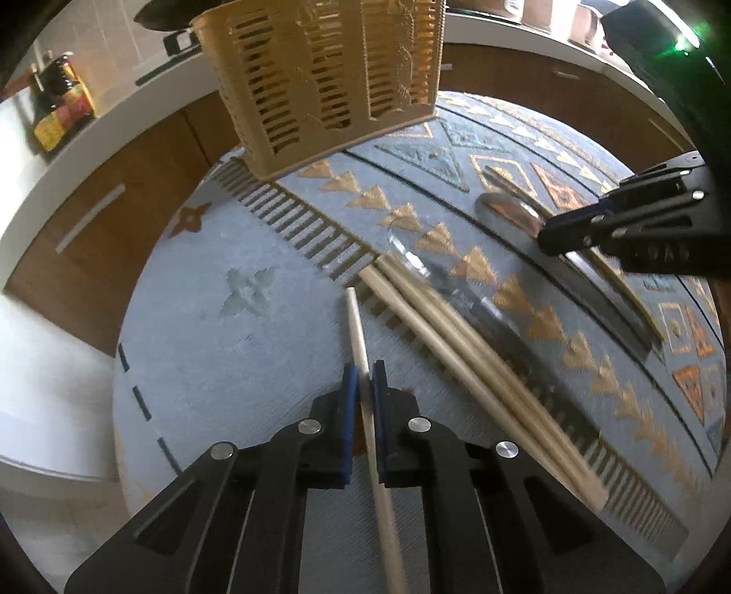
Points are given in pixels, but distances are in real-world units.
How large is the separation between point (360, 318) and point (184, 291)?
0.119 m

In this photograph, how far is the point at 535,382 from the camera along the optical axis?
12.1 cm

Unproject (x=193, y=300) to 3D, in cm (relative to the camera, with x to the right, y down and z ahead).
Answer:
(-10.9, -0.2, 15.5)

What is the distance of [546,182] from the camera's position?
0.598ft

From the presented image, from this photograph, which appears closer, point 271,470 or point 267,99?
point 271,470

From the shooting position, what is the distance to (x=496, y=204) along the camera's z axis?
0.562 ft

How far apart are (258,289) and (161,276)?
90 millimetres

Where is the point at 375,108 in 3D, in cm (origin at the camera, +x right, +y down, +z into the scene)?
(0.8, -15.7, 18.7)

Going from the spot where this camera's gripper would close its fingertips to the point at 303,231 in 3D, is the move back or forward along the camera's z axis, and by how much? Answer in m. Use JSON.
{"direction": "forward", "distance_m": 0.040}

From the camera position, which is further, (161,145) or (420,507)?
(161,145)

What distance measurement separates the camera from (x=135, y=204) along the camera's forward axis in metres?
0.243

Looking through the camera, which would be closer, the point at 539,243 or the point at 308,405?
the point at 308,405

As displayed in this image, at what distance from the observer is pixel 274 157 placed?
18.3 centimetres

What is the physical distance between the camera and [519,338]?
0.431 ft

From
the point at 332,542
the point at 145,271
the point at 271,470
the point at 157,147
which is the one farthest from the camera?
the point at 157,147

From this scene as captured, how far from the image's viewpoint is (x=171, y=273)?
16.6 centimetres

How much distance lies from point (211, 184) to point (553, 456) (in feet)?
1.013

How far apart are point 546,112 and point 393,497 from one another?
81.3cm

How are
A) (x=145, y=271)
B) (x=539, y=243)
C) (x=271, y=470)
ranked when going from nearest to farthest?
(x=271, y=470) → (x=539, y=243) → (x=145, y=271)

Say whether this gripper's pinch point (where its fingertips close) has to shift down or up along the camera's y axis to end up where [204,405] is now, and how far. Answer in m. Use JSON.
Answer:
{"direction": "down", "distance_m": 0.020}

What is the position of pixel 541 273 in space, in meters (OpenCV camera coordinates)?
(0.107, -0.019, 0.147)

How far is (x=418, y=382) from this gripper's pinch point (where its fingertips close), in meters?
0.026

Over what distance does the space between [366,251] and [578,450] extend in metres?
0.166

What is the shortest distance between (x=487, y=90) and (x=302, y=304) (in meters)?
0.519

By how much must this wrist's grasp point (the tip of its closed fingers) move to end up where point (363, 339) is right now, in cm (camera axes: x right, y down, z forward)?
(0.0, -1.7, 0.4)

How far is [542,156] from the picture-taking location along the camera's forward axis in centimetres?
19.9

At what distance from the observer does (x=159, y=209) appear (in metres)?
0.274
